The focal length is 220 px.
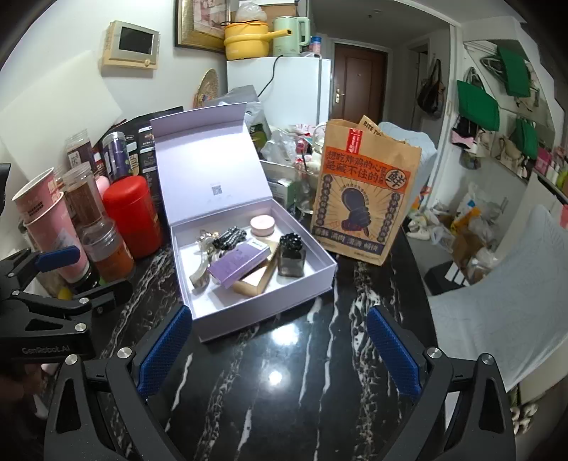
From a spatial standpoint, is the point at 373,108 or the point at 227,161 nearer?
the point at 227,161

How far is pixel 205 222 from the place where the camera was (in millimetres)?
418

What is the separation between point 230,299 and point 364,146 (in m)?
0.31

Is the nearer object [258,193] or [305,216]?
[258,193]

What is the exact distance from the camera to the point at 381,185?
0.30 metres

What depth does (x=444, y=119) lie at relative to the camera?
47.46 inches

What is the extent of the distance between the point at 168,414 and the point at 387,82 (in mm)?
4137

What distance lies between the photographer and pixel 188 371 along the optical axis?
23.6 cm

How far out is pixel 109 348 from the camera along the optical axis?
0.782 ft

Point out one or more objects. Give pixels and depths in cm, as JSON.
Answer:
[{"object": "table", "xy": [284, 389], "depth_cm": 22.7}, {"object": "bag", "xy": [365, 199], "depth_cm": 33.0}]

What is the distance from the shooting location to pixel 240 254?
0.33 metres

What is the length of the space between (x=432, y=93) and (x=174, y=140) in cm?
220.5

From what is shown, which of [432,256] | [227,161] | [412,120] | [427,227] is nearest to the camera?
[227,161]

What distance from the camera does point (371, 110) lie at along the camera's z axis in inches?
120.03

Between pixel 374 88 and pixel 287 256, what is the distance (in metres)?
3.91

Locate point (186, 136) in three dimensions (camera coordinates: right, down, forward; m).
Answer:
(-0.211, -0.240, 0.424)

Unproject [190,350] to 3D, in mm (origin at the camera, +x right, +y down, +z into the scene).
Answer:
(-126, 152, 262)

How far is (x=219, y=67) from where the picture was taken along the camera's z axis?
0.88 meters
